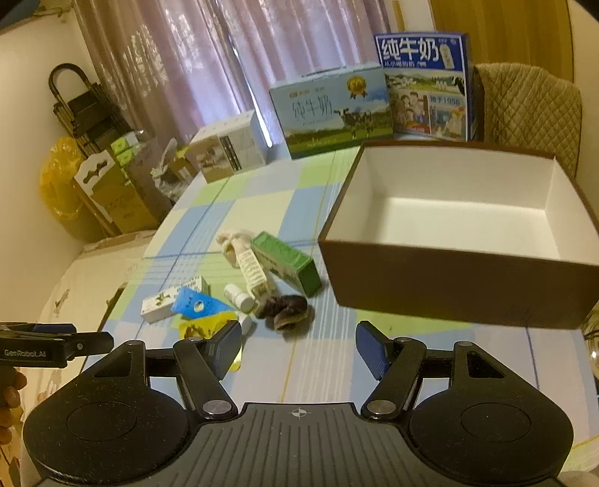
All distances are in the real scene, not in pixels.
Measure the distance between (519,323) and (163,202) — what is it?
1498mm

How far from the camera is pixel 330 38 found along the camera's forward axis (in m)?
1.137

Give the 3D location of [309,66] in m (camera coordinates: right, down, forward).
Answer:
(0.059, -1.066, 1.288)

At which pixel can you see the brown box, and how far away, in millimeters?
(463,289), 251 millimeters

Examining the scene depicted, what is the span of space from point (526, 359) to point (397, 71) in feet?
2.120

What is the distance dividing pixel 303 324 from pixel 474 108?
2.108ft

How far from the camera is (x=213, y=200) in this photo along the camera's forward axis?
26.28 inches

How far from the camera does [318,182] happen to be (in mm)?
592

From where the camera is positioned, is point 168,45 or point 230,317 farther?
point 168,45

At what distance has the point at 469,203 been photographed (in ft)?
1.371

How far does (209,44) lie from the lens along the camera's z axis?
1.191m

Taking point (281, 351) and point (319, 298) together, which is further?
point (319, 298)

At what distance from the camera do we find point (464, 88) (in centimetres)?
45.6

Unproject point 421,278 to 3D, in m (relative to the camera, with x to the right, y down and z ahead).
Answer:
(0.124, 0.020, 0.265)

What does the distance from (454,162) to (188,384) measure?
18.12 inches

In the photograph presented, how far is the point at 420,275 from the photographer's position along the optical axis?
0.262m

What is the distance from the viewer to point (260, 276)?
1.245ft

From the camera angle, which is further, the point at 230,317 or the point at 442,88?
the point at 442,88
